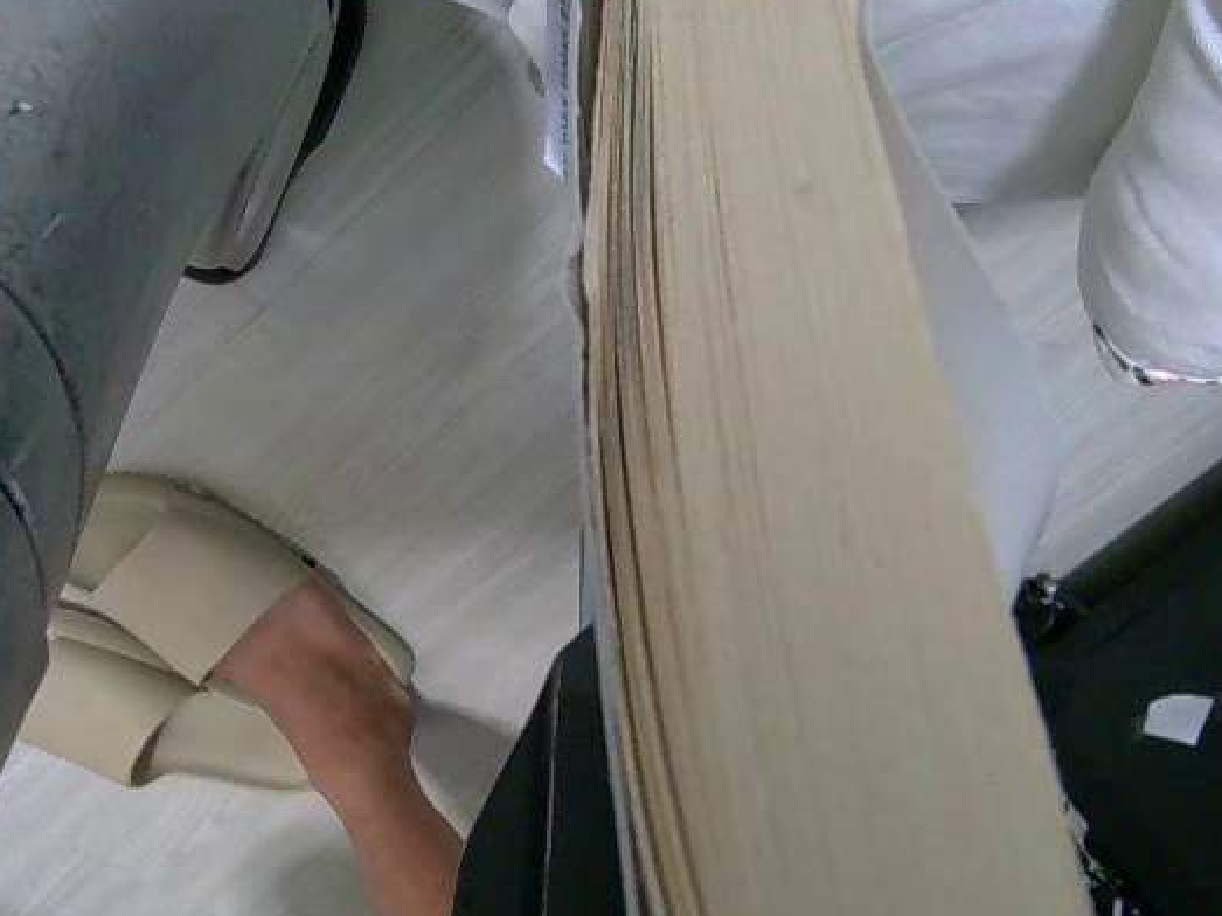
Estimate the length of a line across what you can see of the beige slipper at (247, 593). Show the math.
Actual span ≈ 10.5 cm
Edge pixels: (191, 680), (282, 541)
Apparent span = √((282 - 191)² + (680 - 541)²) = 166 px
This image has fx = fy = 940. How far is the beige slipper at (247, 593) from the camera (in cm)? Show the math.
Distance from the camera = focal length · actual span / apparent span = 940 · 10.5 / 166 = 59.5 cm
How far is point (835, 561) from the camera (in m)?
0.062
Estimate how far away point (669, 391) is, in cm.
6.6
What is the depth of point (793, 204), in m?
0.070
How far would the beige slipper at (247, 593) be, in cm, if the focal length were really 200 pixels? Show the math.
Distance from the camera = focal length · actual span / apparent span = 200 · 10.5 / 166 = 12.7 cm
